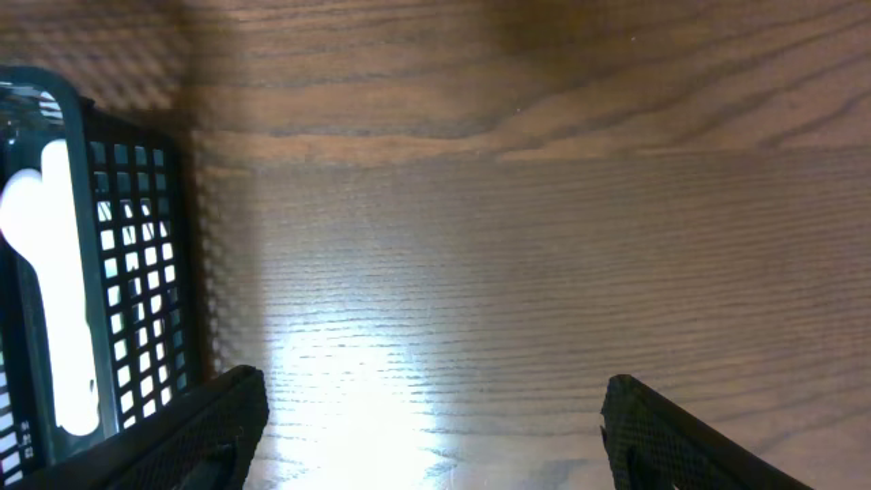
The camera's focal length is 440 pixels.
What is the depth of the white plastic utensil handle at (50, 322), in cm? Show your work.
Physical size ≈ 15.3 cm
Edge pixels: (31, 171), (64, 429)
Size in pixels = √((64 − 31)² + (429 − 171)²) = 260 px
Depth = focal length × physical size ÷ size in pixels = 440 × 15.3 ÷ 260 = 25.9 cm
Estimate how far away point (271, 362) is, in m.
0.264
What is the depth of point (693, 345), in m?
0.251
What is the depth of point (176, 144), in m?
0.247
